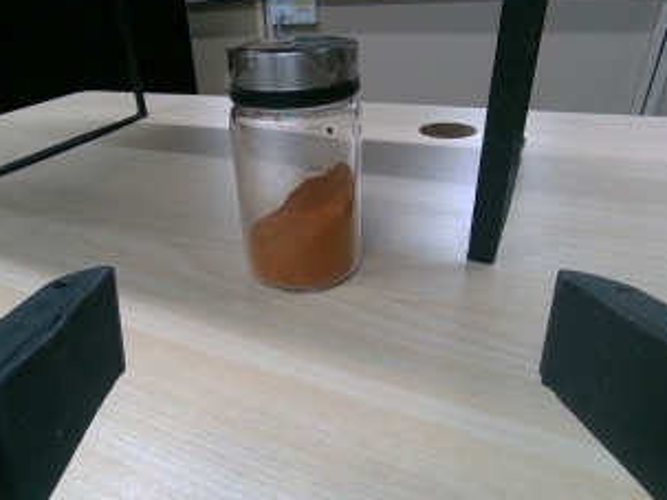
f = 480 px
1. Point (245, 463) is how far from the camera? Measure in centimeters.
Depth: 16.3cm.
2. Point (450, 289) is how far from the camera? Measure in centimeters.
Depth: 25.7cm.
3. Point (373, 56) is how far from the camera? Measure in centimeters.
Depth: 158.6cm.
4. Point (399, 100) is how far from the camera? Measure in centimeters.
Depth: 162.2cm.
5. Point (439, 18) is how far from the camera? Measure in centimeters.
Depth: 145.4cm.
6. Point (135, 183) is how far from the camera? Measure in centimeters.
Depth: 39.8cm.
